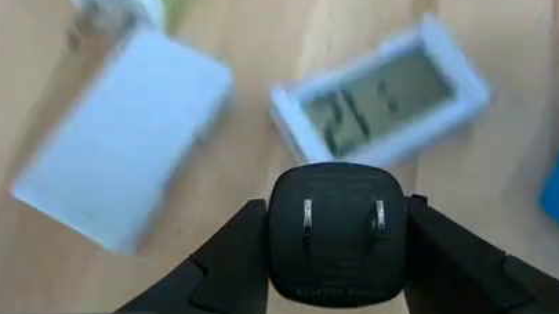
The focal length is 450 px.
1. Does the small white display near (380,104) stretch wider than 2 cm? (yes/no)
Yes
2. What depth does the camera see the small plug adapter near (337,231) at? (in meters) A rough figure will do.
About 0.09 m
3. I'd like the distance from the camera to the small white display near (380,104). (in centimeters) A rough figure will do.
About 14 cm
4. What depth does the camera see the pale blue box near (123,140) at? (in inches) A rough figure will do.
About 5 in
